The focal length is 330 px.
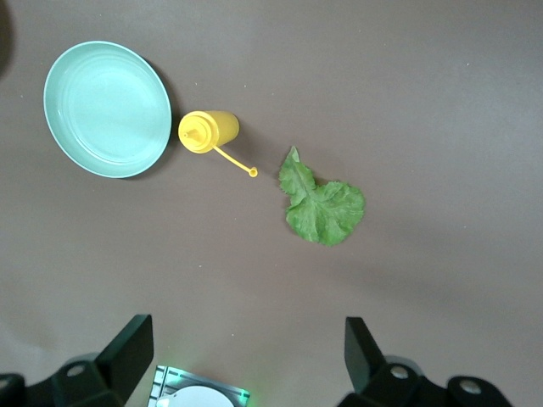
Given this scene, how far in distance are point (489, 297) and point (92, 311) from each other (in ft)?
2.380

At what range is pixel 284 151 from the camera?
1.683ft

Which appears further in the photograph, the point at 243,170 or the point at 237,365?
the point at 237,365

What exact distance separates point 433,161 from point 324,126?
175 mm

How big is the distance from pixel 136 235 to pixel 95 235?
7.6 cm

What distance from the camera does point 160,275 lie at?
59.5 cm

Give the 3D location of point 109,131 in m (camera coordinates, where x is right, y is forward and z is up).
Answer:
(-0.261, 0.519, 0.118)

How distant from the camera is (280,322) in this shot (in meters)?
0.604

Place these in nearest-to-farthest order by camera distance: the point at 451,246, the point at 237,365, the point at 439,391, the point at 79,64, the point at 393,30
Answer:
the point at 439,391, the point at 393,30, the point at 79,64, the point at 451,246, the point at 237,365

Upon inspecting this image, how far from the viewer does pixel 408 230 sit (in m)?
0.533

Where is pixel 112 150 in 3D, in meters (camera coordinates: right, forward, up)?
(-0.261, 0.527, 0.088)

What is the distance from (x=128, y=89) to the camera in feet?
1.634

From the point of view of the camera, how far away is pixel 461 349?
590mm

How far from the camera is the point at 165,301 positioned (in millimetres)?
611

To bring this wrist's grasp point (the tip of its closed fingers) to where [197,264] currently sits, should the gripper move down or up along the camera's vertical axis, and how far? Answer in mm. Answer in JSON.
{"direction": "down", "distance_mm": 45}

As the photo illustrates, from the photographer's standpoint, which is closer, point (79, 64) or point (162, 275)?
point (79, 64)

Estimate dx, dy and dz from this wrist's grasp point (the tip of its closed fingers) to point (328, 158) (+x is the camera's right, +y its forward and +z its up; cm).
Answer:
(9.6, 34.7, 13.3)

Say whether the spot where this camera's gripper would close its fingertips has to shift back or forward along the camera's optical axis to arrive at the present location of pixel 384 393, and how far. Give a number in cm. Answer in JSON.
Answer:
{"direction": "back", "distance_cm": 7.0}

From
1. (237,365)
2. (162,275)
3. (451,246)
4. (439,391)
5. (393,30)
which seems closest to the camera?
(439,391)

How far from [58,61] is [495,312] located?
808 mm

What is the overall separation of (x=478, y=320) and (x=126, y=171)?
2.126 ft

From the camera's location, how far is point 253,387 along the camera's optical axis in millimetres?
654

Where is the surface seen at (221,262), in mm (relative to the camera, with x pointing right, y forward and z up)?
(-91, 578, -101)

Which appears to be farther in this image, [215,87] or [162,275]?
[162,275]

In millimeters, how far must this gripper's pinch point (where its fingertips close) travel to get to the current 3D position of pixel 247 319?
471

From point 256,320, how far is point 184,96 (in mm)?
409

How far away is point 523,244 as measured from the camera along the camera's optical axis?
52.5cm
